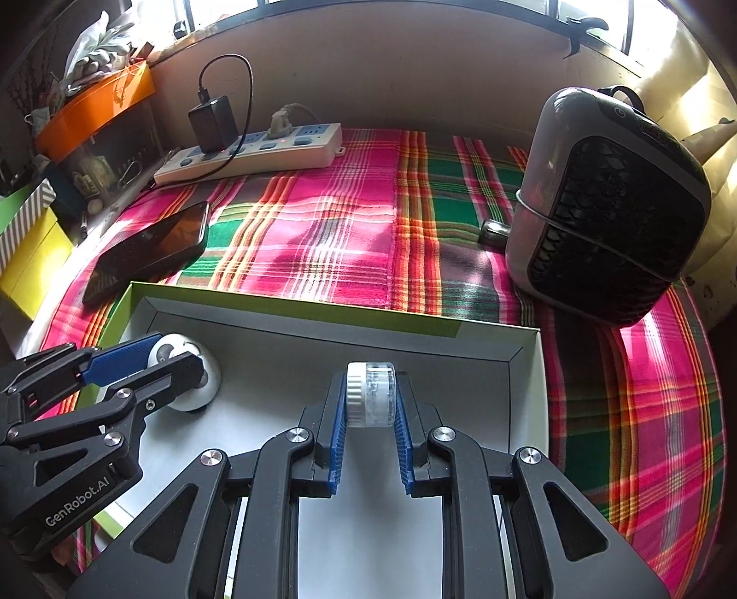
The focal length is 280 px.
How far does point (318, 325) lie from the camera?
0.14m

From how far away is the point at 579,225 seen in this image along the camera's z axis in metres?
0.10

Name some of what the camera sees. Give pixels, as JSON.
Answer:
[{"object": "small clear jar", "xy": [371, 393]}]

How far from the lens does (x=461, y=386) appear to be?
0.432 ft

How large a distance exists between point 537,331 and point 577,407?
0.07 m

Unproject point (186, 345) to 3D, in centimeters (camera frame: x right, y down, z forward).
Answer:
(-9.8, 2.0, 13.1)

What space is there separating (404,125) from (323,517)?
436mm

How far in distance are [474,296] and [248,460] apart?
14.7cm

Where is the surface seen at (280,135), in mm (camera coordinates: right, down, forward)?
(-97, -195, 264)

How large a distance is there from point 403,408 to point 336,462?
3.0 centimetres

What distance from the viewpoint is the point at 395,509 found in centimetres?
10.2

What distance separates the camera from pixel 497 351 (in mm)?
127

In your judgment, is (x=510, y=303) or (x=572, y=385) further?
(x=510, y=303)

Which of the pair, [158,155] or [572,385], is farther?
[158,155]

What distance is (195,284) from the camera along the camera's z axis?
0.18 meters

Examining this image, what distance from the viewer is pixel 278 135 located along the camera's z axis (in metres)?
0.26

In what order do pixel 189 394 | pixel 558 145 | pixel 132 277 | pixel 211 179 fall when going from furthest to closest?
pixel 211 179 > pixel 132 277 > pixel 189 394 > pixel 558 145

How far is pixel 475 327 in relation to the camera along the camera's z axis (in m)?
0.11
